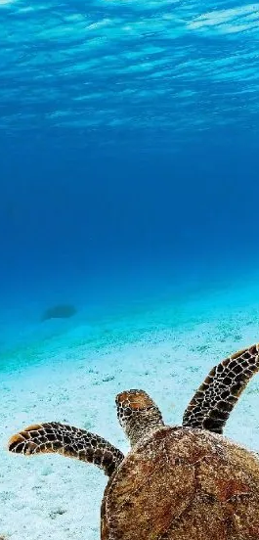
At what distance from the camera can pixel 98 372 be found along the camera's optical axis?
42.3 ft

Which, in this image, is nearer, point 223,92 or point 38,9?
point 38,9

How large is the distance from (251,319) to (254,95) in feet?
73.4

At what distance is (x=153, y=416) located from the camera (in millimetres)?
4470

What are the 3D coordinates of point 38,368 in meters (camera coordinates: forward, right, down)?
(15.13, -2.48, 2.68)

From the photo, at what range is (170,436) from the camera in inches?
144

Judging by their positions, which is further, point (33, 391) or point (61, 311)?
point (61, 311)

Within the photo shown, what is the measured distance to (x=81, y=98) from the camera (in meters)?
31.5

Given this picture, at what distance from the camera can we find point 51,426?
466cm

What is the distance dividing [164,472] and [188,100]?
3361cm

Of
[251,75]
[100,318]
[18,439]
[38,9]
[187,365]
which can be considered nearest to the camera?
[18,439]

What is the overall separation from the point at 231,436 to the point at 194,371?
3.95 meters

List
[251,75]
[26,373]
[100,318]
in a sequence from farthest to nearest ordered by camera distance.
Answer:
[251,75] > [100,318] > [26,373]

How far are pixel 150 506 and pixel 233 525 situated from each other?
0.56m

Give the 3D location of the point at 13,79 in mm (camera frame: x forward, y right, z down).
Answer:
(26957, -5612, -9172)

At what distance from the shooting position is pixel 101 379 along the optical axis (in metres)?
12.2

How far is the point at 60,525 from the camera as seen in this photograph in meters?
5.96

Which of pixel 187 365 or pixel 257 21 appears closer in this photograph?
pixel 187 365

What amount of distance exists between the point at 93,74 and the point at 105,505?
26367 millimetres

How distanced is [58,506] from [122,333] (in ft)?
39.6

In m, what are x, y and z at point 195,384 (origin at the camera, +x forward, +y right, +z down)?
(10.63, 1.28, 2.21)

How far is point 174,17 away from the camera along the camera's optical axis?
69.7 ft

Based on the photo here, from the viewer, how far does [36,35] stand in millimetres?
21818
